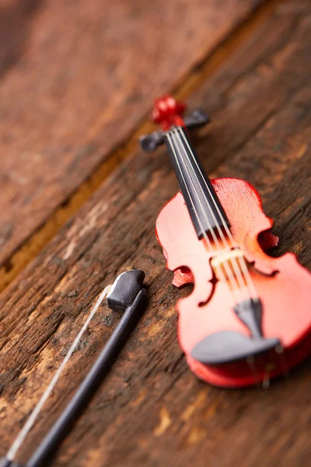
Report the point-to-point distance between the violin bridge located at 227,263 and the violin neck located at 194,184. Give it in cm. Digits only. 2.8
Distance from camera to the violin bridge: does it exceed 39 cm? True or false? false
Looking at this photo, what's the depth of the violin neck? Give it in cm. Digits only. 19.1
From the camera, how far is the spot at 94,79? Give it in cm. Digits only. 27.5
